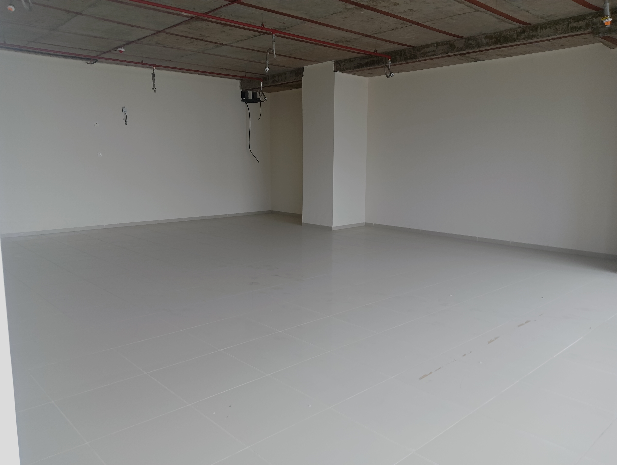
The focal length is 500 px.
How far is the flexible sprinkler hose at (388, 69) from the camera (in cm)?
815.0
